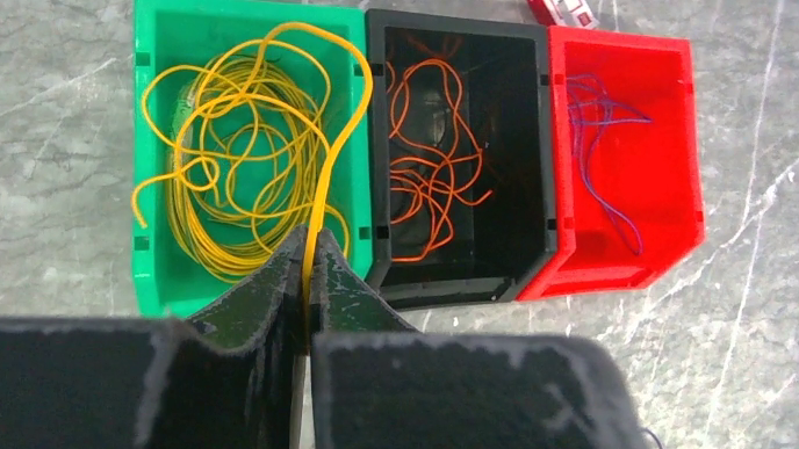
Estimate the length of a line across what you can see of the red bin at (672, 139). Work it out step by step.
True size ≈ 18.2 cm
Edge pixels: (608, 290), (636, 35)
Size in pixels = √((636 - 608)² + (290 - 35)²) = 257 px
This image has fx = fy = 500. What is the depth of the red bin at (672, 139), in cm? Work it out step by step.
Depth = focal length · true size / size in pixels = 500 · 18.2 / 257 = 35.4 cm
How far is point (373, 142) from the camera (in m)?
0.273
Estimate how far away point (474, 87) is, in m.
0.370
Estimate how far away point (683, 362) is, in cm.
42.6
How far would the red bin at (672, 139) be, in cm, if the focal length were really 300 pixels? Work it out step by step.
Depth = focal length · true size / size in pixels = 300 · 18.2 / 257 = 21.2 cm
